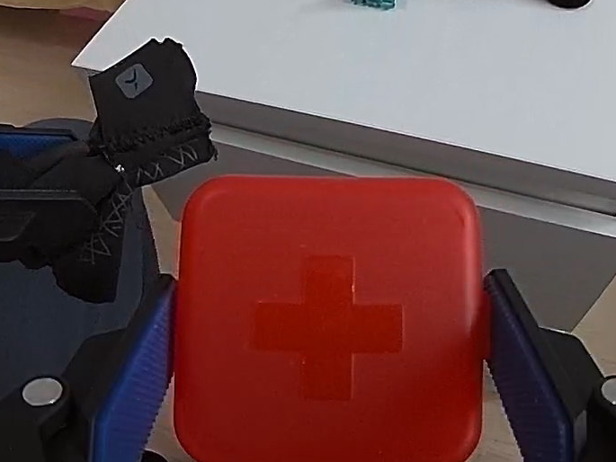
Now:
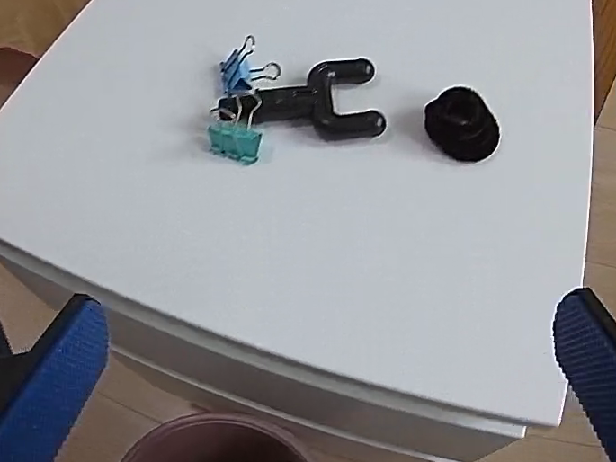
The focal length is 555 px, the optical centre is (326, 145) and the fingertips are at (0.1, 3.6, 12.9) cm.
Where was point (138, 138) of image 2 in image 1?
[281, 0]
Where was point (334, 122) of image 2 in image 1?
out of view
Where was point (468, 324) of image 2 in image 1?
[593, 119]
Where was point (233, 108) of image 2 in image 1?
out of view
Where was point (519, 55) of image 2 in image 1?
out of view
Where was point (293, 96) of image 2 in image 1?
out of view
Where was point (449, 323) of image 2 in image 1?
[577, 117]
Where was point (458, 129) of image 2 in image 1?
out of view
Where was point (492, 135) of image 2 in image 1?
out of view
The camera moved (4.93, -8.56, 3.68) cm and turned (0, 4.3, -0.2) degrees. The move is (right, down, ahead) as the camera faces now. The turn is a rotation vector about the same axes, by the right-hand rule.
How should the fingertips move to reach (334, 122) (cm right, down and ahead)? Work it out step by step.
Match in image 1: out of view, so can't triangulate
Depth ~ 27.0 cm
Right of the camera = (x - centre x) * depth / focal length = (334 - 326) * 27.0 / 555 = 0.4 cm
Down from the camera = (y - centre y) * depth / focal length = (122 - 145) * 27.0 / 555 = -1.1 cm
Offset = (right, down, depth) - fingertips = (0.4, -1.1, 27.0) - (0.1, 3.6, 12.9) = (0.3, -4.7, 14.1) cm
Would the fingertips close on that exact spot? no
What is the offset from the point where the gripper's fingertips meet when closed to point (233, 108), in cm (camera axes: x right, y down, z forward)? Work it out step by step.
Match in image 1: out of view, so can't triangulate
Depth ~ 28.1 cm
Right of the camera = (x - centre x) * depth / focal length = (233 - 326) * 28.1 / 555 = -4.7 cm
Down from the camera = (y - centre y) * depth / focal length = (108 - 145) * 28.1 / 555 = -1.9 cm
Offset = (right, down, depth) - fingertips = (-4.7, -1.9, 28.1) - (0.1, 3.6, 12.9) = (-4.8, -5.5, 15.2) cm
Would the fingertips close on that exact spot? no
